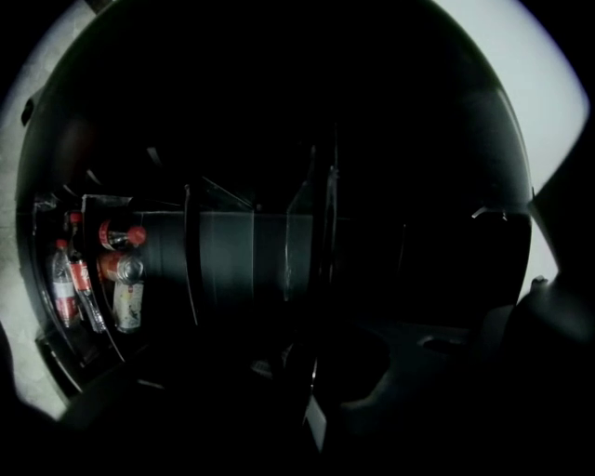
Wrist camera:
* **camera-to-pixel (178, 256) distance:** 27 cm
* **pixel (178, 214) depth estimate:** 26 cm
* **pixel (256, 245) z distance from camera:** 30 cm
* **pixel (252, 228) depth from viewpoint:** 29 cm
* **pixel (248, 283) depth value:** 30 cm
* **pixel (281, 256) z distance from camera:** 31 cm
